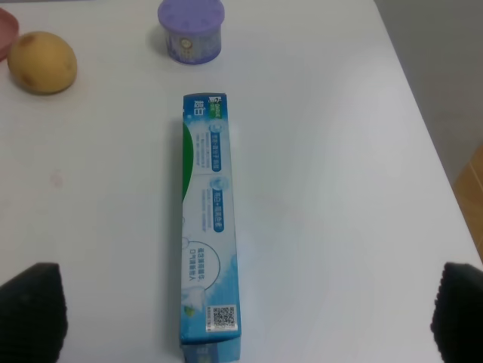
Operator: If the purple lidded cup were moved halfway toward the tan-brown fruit at pixel (41, 62), would it then be right of the tan-brown fruit at pixel (41, 62) in the camera's view?
Robot: yes
Operator: In Hebrew reading order, which of the tan-brown fruit at pixel (41, 62) or the purple lidded cup would be read first?
Robot: the purple lidded cup
